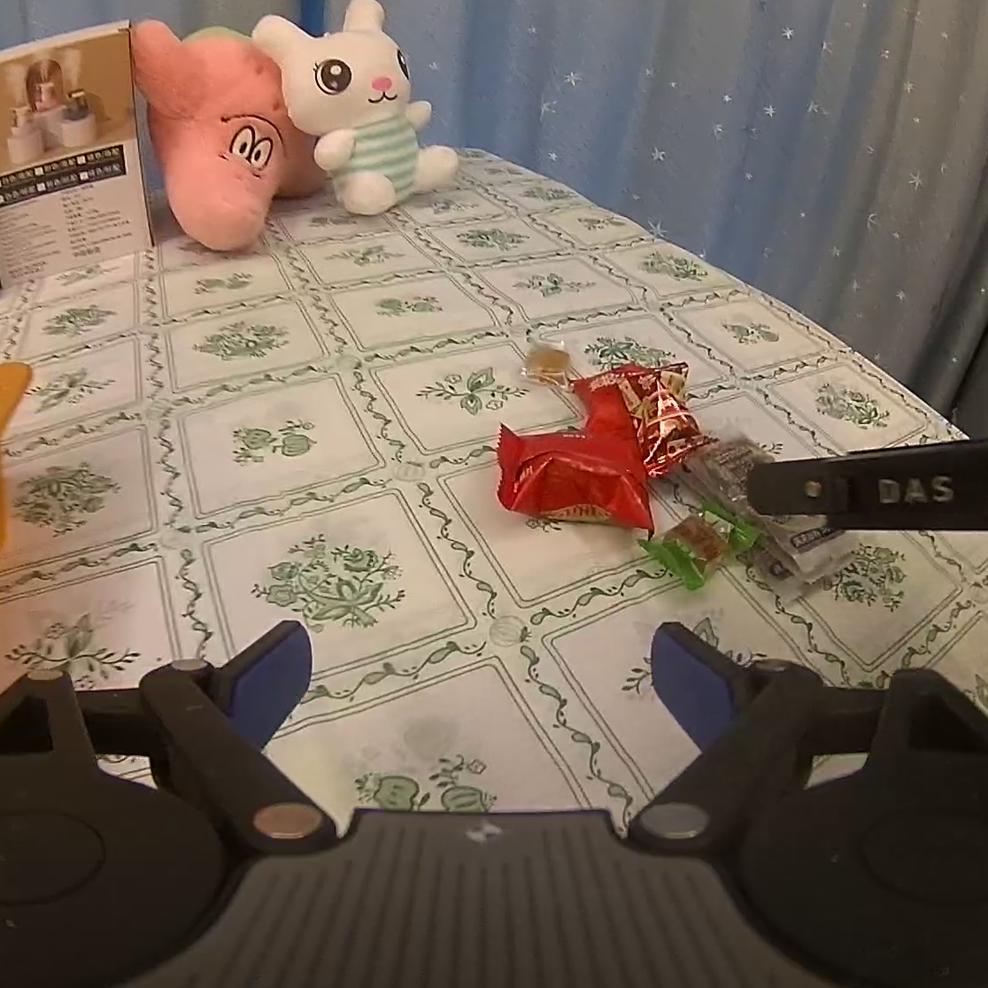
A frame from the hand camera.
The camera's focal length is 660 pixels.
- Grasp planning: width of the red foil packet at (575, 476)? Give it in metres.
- Maybe 0.035 m.
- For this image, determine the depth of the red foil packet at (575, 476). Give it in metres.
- I'd say 0.249 m.
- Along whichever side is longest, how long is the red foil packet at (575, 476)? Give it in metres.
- around 0.056 m
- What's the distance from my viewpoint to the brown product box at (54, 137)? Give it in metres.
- 0.365 m.
